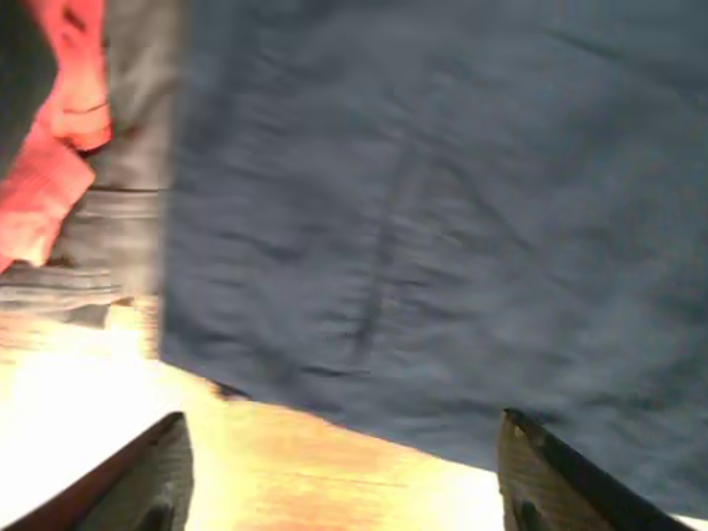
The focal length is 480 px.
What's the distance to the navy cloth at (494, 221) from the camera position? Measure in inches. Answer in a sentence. From where the picture was taken, the navy cloth at (494, 221) is about 9.2 in away.
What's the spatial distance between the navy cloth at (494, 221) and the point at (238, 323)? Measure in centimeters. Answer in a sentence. As the crow flies, the navy cloth at (494, 221) to the point at (238, 323) is 14.3 cm.
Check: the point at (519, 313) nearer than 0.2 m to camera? No
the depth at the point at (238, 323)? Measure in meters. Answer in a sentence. The point at (238, 323) lies at roughly 0.258 m from the camera.
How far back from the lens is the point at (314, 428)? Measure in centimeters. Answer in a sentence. The z-distance from the camera to the point at (314, 428) is 27.7 cm.
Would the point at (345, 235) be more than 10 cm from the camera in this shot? Yes
